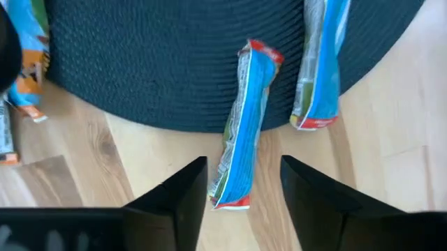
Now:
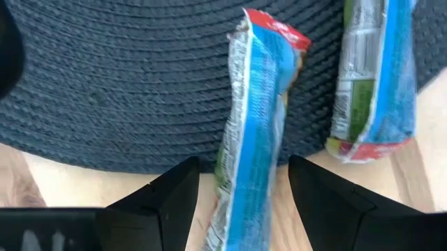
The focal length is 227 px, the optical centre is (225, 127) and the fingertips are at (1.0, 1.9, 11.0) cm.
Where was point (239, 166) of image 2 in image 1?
[241, 125]
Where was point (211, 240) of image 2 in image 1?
[220, 168]
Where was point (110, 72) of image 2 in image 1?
[164, 68]
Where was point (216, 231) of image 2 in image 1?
[224, 164]
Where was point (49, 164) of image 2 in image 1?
[121, 121]
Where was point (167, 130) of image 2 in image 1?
[197, 105]
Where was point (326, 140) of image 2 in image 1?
[290, 117]
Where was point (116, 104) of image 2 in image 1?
[166, 87]
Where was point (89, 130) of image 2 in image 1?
[149, 102]
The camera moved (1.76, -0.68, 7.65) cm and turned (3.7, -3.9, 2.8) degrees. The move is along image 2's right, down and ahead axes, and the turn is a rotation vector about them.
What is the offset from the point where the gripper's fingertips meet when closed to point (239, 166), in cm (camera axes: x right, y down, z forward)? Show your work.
Match in image 1: (241, 125)
Lens distortion: small
Corrected for the turn = (241, 125) rotated by (-3.7, 3.9, -2.8) degrees = (257, 139)
Shift in y = 139 − 166 = -27 px
Pixels from centre = 139 − 127 = 12 px
Depth = (focal length × move down − pixels from centre × move ahead) ÷ shift = (227 × (-0.68) − 12 × 7.65) ÷ (-27) = (-154.36 − 91.8) ÷ (-27) = -246.16 ÷ (-27) = 9.1 cm
Right of the camera = (x − centre x) × depth ÷ focal length = (239 − 225) × 9.1 ÷ 227 = 0.6 cm
Down from the camera = (y − centre y) × depth ÷ focal length = (166 − 127) × 9.1 ÷ 227 = 1.6 cm
Offset = (right, down, depth) − fingertips = (0.6, 1.6, 9.1) − (1.0, 1.9, 11.0) = (-0.4, -0.3, -1.9) cm
Between the fingers? yes
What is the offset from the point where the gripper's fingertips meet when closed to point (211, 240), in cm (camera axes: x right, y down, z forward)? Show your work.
Match in image 1: (220, 168)
Lens distortion: small
Corrected for the turn = (220, 168) rotated by (-3.7, 3.9, -2.8) degrees = (238, 183)
Shift in y = 183 − 240 = -57 px
Pixels from centre = 183 − 127 = 56 px
Depth = (focal length × move down − pixels from centre × move ahead) ÷ shift = (227 × (-0.68) − 56 × 7.65) ÷ (-57) = (-154.36 − 428.4) ÷ (-57) = -582.76 ÷ (-57) = 10.2 cm
Right of the camera = (x − centre x) × depth ÷ focal length = (211 − 225) × 10.2 ÷ 227 = -0.6 cm
Down from the camera = (y − centre y) × depth ÷ focal length = (240 − 127) × 10.2 ÷ 227 = 5.1 cm
Offset = (right, down, depth) − fingertips = (-0.6, 5.1, 10.2) − (1.0, 1.9, 11.0) = (-1.6, 3.2, -0.8) cm
Between the fingers? no
